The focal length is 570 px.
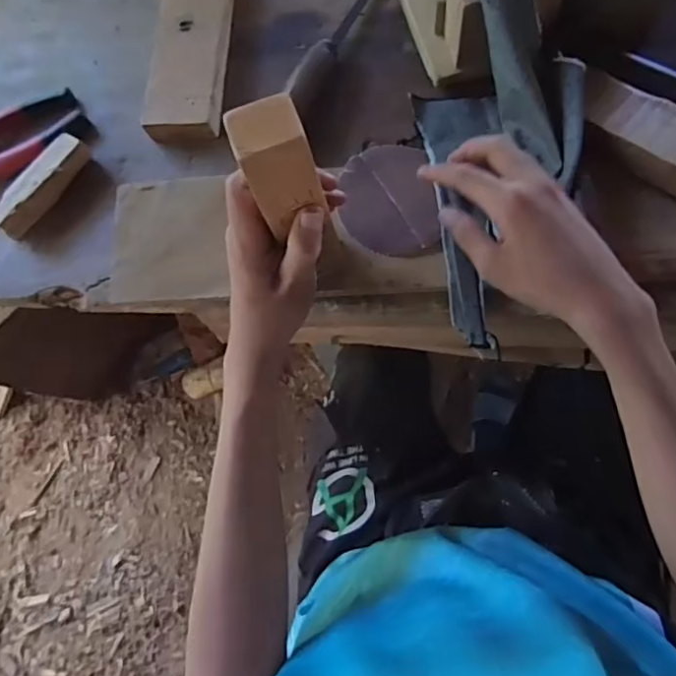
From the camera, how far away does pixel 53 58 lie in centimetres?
51.6

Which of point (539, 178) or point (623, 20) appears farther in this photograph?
point (623, 20)

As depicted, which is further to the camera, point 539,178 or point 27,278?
point 27,278

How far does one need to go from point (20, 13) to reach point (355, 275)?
0.45 meters

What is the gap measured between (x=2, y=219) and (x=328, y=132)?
10.23 inches

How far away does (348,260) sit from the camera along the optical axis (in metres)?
0.41

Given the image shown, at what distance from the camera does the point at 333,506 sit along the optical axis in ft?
1.76

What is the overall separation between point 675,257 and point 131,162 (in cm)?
43.4

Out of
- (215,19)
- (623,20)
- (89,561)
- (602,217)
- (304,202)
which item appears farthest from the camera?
(89,561)

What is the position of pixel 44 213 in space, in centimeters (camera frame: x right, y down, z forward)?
(-23.5, -10.4, 45.9)

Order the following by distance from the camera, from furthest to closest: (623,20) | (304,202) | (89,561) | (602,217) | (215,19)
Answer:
(89,561)
(215,19)
(623,20)
(602,217)
(304,202)

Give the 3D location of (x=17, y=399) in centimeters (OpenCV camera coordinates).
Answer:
(-72.1, 12.3, 136.0)

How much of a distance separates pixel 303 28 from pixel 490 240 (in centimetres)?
30.7

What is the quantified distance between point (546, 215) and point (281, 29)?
1.099 feet

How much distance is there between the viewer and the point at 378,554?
1.405 ft

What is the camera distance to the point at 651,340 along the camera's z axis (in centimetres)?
29.5

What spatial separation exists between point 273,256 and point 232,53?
269 mm

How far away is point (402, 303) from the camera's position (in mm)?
414

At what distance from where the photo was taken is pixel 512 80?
0.38 meters

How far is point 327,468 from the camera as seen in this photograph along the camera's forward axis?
22.04 inches

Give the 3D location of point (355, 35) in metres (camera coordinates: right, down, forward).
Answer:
(0.016, -0.272, 0.471)

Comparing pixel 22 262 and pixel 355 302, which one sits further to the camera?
pixel 22 262

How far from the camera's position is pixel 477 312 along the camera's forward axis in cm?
39.4
